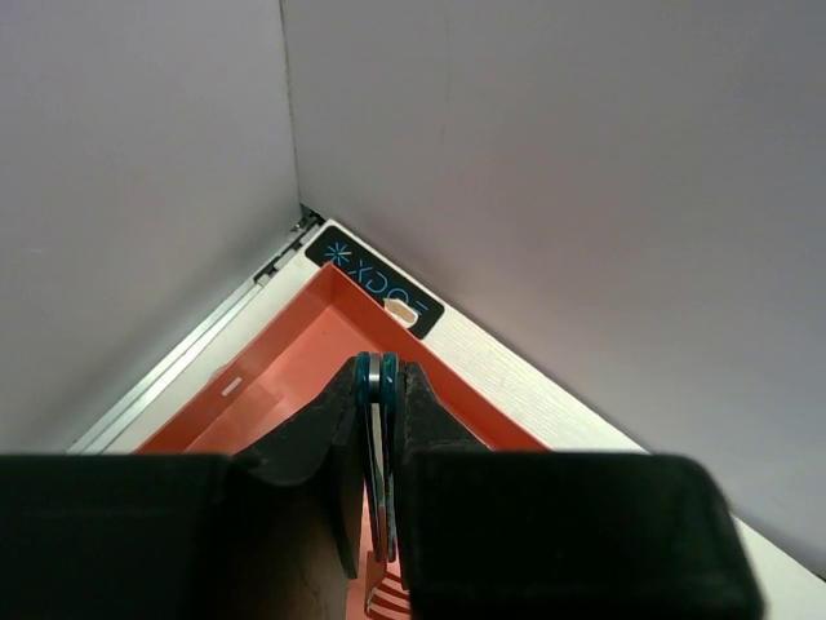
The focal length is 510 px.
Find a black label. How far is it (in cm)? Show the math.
Pixel: (374, 278)
Endpoints: (317, 239), (434, 324)
Size in the image = √((434 − 317)² + (324 − 239)²) = 145 px
True size ≈ 11.1 cm
Depth = focal length × true size ÷ size in the image = 510 × 11.1 ÷ 145 = 39.0 cm
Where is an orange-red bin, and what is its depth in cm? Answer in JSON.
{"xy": [278, 388], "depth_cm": 34.3}
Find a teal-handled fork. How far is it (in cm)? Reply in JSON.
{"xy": [374, 446], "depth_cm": 11.9}
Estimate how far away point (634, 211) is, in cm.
22.8
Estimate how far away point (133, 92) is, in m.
0.213
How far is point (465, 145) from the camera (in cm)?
26.0
